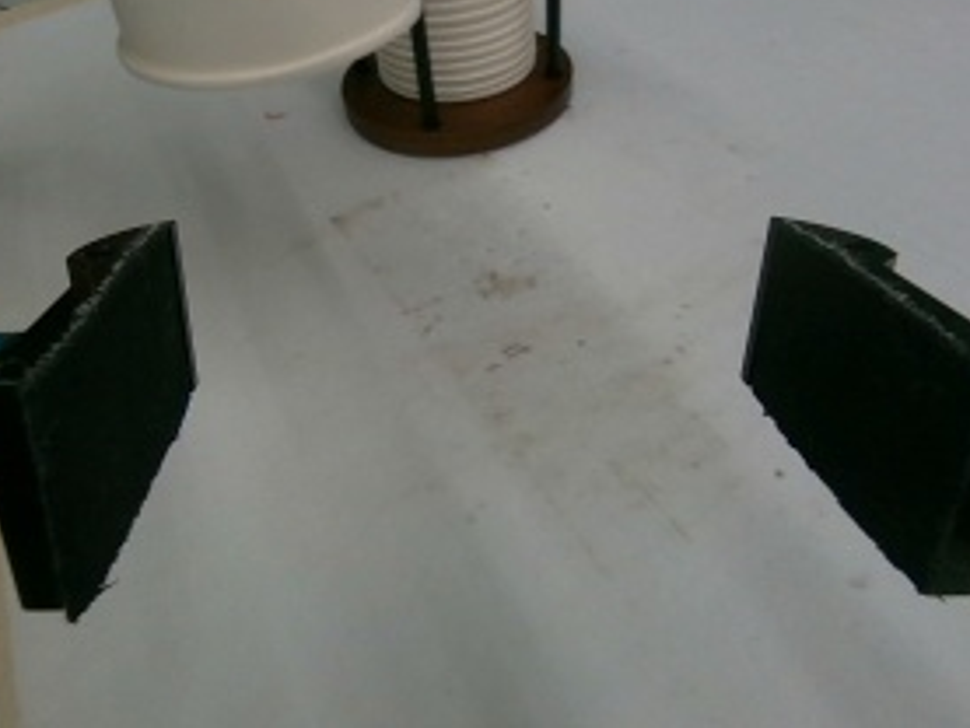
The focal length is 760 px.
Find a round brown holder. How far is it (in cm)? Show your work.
Location: (488, 124)
Opposite edges: (346, 117), (568, 86)
Apparent span = sqrt((568 - 346)**2 + (117 - 86)**2) = 224 px
True span ~ 9.9 cm
Depth = focal length * true span / apparent span = 760 * 9.9 / 224 = 33.6 cm
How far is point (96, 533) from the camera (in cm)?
8.3
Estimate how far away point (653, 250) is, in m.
0.27
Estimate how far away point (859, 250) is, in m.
0.09
